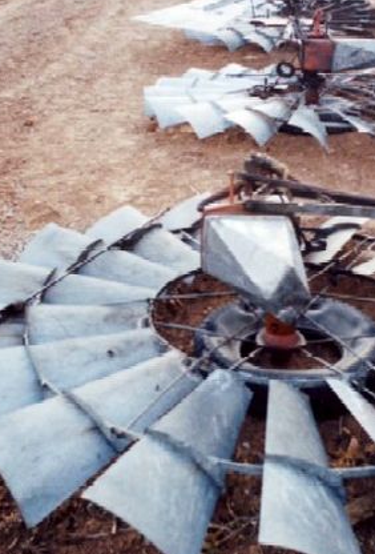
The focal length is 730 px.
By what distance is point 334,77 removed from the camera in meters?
9.57

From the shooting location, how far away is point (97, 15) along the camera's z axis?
1517 cm

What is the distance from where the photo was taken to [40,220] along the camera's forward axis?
6.60 m

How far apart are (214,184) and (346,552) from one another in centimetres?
511

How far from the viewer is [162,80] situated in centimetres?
914

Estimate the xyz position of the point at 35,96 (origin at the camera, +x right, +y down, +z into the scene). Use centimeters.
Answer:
(-211, -249, 1006)

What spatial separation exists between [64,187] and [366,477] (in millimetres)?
4713

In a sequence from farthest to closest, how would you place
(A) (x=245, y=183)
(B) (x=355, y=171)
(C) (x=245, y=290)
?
(B) (x=355, y=171) → (A) (x=245, y=183) → (C) (x=245, y=290)

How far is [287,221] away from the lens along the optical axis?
3.34m

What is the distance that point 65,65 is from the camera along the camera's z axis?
454 inches

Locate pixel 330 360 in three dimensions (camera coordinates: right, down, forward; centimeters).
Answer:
(85, 49, 441)

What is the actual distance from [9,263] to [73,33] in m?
9.83

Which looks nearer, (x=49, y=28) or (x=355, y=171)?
(x=355, y=171)

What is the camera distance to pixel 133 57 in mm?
12062

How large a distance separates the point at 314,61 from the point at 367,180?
62.8 inches

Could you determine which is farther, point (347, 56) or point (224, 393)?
point (347, 56)

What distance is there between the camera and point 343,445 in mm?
3905

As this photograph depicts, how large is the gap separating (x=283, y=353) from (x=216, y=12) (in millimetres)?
8268

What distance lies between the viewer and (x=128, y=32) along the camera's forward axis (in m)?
13.7

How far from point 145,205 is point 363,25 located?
8521 millimetres

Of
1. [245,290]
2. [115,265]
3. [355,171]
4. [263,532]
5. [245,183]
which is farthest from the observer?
[355,171]

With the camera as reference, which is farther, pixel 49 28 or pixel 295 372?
pixel 49 28

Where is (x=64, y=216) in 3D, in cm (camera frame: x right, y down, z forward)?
(-111, -55, 667)
